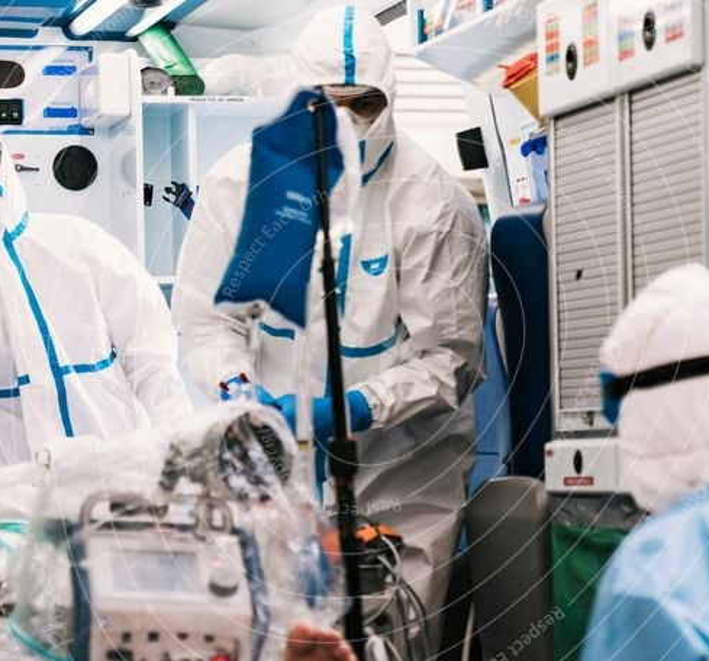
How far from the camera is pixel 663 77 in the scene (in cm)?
298

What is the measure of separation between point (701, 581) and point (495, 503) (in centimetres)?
122

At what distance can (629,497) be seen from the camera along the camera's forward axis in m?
2.98

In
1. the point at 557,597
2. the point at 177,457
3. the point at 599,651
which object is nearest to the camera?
the point at 599,651

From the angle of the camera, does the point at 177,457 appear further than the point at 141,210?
No

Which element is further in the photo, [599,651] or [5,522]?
[5,522]

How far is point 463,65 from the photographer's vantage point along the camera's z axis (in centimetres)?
418

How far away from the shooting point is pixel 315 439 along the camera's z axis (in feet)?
10.5

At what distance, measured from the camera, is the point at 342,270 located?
10.9 feet

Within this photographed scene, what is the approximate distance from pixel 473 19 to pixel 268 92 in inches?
33.8

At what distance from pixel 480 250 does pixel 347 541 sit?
90cm

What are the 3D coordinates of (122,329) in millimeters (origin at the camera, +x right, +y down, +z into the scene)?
(-584, -1, 3830)

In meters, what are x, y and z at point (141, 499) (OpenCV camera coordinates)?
(-0.37, 0.29, 2.61)

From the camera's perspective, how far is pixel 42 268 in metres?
3.80

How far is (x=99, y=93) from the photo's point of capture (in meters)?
3.69

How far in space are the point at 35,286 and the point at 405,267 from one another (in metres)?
0.98

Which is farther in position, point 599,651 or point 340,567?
point 340,567

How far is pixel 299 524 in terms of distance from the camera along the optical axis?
273 cm

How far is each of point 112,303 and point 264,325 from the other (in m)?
0.76

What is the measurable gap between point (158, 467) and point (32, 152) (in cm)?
151

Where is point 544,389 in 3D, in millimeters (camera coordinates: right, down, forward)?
(452, 140, 3591)

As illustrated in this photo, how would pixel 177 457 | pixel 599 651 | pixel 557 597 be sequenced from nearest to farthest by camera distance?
pixel 599 651 → pixel 177 457 → pixel 557 597

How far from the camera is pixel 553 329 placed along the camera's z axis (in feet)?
10.7
